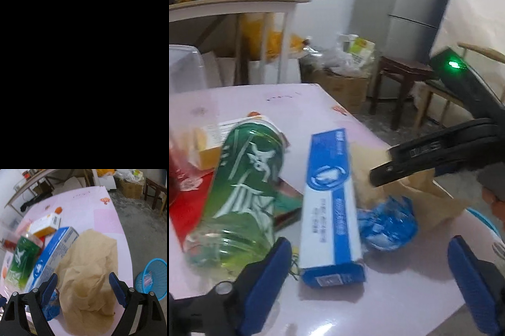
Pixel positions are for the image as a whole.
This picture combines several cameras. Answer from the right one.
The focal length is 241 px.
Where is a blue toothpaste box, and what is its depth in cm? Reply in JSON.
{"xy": [328, 203], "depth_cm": 20.4}
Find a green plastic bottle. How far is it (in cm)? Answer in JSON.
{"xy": [244, 195], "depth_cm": 15.6}
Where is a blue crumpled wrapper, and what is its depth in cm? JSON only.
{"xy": [387, 222], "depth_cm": 20.0}
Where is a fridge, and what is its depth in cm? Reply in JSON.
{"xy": [408, 0], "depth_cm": 148.6}
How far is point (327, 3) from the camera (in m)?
1.749
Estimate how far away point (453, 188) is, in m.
1.214
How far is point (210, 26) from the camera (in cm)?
109.2
